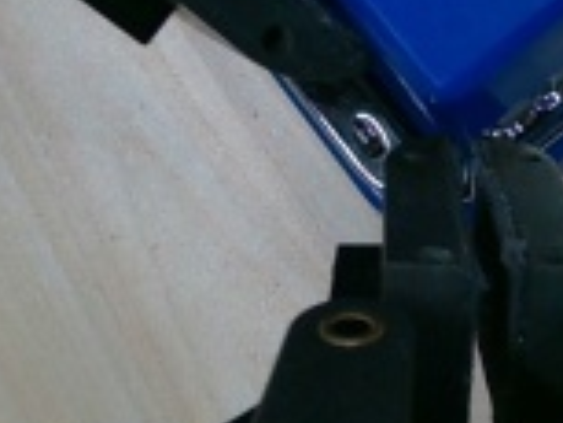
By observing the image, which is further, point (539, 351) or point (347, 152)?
point (347, 152)

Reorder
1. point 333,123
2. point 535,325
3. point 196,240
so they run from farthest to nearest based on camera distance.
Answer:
point 196,240, point 333,123, point 535,325

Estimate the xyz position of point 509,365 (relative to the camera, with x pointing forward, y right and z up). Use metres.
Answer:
(0.067, 0.020, -0.013)

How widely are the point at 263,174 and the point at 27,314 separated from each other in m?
0.051

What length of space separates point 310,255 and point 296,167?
0.015m

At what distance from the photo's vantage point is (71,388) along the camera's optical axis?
0.151 metres

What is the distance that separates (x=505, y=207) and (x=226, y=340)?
0.255 feet

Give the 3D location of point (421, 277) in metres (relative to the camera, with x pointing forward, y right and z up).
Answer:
(0.065, 0.011, -0.005)

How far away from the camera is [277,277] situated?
0.140 metres

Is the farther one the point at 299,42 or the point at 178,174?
the point at 178,174

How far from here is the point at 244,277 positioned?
0.142 meters

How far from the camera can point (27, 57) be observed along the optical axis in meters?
0.157

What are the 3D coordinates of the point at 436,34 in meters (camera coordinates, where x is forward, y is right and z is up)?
(0.074, 0.015, 0.017)

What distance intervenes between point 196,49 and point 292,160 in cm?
2.7

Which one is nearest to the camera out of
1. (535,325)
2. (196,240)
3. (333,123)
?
(535,325)

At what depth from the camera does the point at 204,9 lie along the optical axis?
7.7 cm

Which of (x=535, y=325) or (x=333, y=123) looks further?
(x=333, y=123)

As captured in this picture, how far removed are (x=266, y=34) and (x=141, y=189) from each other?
0.072m

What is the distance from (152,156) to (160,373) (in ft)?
0.125

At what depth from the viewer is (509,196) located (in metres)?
0.075

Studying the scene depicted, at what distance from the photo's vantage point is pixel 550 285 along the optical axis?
0.210 ft

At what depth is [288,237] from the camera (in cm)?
14.0

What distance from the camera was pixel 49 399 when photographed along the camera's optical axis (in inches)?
5.98
